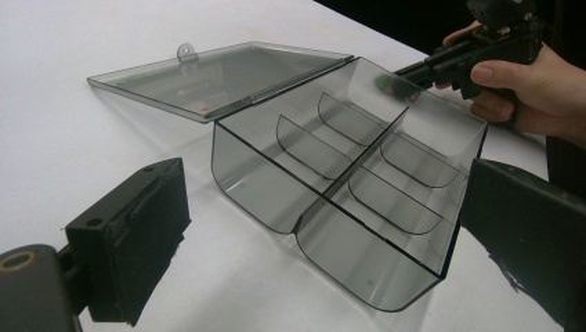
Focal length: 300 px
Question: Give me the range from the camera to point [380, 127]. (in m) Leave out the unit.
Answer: 0.277

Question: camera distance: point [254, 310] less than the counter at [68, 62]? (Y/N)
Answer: Y.

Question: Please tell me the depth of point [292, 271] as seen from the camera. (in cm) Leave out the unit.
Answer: 14.9

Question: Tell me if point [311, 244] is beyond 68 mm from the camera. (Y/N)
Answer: Y.

